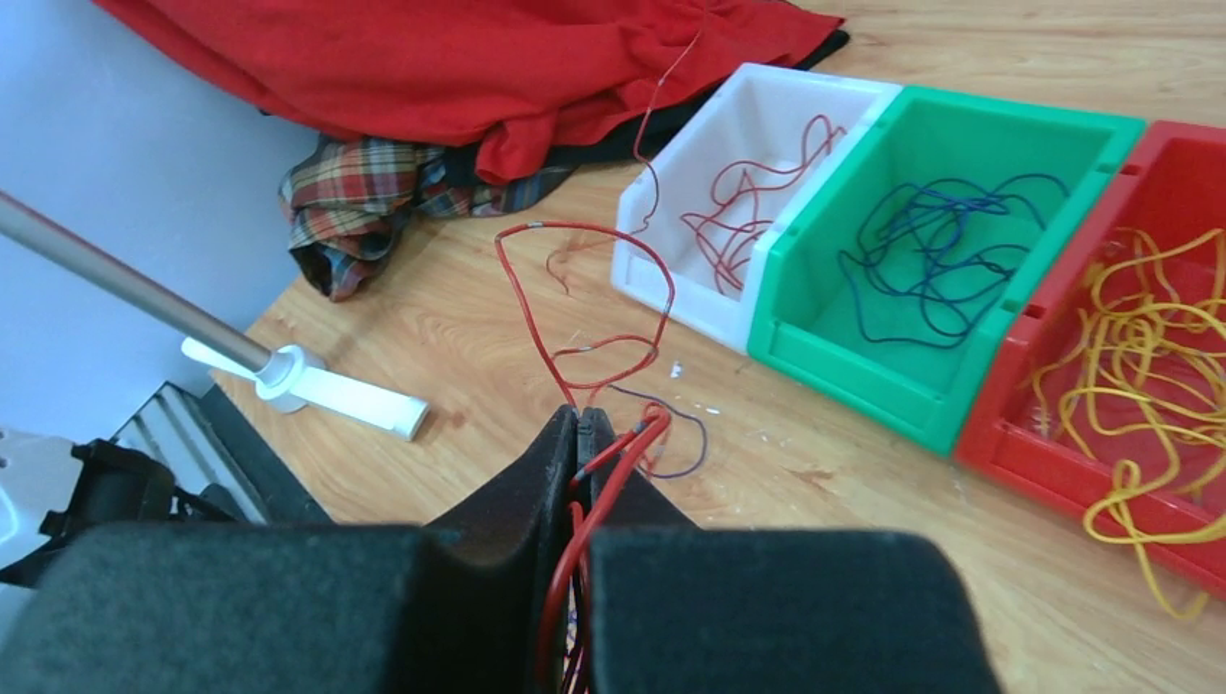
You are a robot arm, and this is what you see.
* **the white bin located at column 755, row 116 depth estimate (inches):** 18.0
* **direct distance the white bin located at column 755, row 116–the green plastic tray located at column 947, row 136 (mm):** 139
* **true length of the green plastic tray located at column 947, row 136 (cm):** 18.4
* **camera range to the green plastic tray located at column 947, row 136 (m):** 0.363
